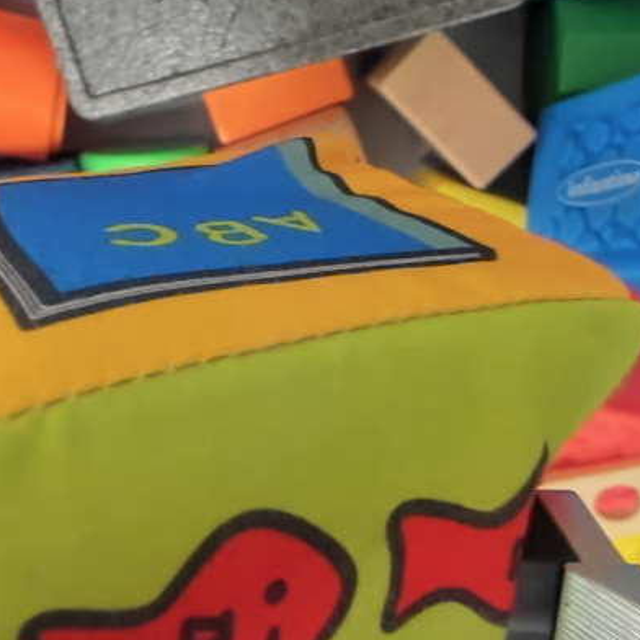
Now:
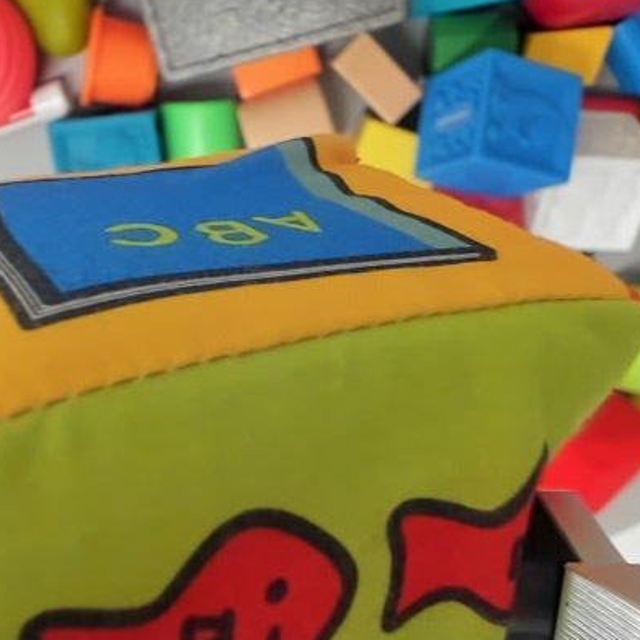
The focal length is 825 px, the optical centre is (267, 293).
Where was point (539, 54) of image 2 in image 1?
out of view
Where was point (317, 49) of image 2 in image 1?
[352, 61]
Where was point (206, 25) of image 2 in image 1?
[150, 18]
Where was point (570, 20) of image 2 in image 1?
out of view
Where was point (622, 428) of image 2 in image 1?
out of view
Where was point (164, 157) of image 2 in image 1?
hidden
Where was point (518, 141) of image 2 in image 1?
out of view
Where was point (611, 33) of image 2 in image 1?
out of view
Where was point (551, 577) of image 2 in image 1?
on the gripper
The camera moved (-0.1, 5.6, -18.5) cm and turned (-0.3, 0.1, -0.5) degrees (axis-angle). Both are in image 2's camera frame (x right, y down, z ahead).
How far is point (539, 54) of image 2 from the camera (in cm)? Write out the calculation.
Match in image 1: out of view, so can't triangulate
Depth by eye ≈ 42.6 cm
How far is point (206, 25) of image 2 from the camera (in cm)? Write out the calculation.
Match in image 1: (150, 18)
Lens distortion: small
Corrected for the turn = (150, 18) rotated by (0.3, -0.1, 0.5) degrees = (151, 12)
Disparity in x = 151 - 206 = -55 px
Pixels from centre = 151 - 267 = -116 px
Depth = (focal length × move right - pixels from centre × move ahead) / disparity = (825 × (-0.1) - (-116) × (-18.5)) / (-55) = (-82.5 - 2146) / (-55) = -2228.5 / (-55) = 40.5 cm
